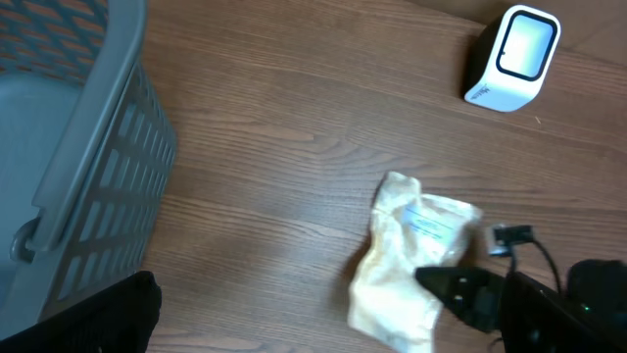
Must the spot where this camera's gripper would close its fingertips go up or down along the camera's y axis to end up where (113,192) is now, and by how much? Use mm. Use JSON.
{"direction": "up", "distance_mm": 22}

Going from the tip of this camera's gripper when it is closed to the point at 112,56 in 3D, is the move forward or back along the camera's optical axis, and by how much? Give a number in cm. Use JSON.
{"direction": "forward", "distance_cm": 7.1}

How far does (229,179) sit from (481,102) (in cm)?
39.8

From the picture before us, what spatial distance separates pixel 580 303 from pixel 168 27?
0.573m

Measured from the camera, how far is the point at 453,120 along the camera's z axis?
1.612 feet

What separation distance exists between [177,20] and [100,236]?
1.135ft

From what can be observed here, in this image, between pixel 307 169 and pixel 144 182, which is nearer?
pixel 144 182

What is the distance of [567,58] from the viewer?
21.20 inches

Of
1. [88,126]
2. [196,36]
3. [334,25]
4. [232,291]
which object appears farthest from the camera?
[334,25]

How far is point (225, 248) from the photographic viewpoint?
1.372ft

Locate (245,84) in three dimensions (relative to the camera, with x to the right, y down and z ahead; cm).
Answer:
(-9.9, -13.2, 45.2)

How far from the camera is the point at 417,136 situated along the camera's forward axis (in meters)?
0.479

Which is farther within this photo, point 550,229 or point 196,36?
point 550,229

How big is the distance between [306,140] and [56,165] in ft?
1.056

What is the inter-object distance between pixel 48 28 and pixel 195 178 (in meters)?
0.213

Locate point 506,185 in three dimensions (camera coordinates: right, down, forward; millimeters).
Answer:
(296, 13, 490)

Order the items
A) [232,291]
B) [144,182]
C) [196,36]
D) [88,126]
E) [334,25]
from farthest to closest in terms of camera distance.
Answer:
1. [334,25]
2. [196,36]
3. [232,291]
4. [144,182]
5. [88,126]

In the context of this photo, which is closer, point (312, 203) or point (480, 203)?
point (312, 203)

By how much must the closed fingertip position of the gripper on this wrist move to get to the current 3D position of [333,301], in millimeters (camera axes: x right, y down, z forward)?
(26, 133, 334)

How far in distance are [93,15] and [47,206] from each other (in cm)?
16.0

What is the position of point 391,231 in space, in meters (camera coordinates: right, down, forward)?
(0.103, 0.073, 0.430)

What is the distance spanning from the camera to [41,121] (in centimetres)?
38.7

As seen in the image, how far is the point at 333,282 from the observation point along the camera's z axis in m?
0.432

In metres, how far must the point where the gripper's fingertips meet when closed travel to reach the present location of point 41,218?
0.143

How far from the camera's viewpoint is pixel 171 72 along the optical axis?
17.32 inches

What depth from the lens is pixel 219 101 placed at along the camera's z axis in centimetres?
44.4

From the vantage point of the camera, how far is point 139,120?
25.7 cm
